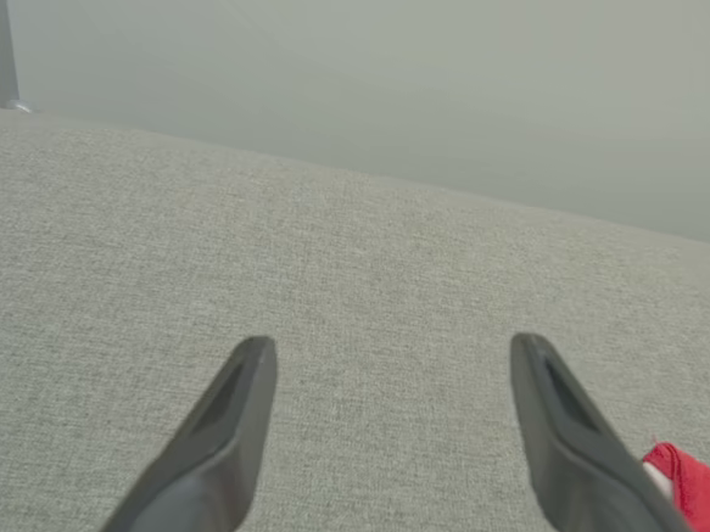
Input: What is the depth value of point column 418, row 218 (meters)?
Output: 0.371 m
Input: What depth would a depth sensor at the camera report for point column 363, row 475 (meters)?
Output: 0.205 m
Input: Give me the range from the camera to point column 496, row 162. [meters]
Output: 0.667 m
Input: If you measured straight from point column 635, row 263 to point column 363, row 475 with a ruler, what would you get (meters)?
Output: 0.264 m
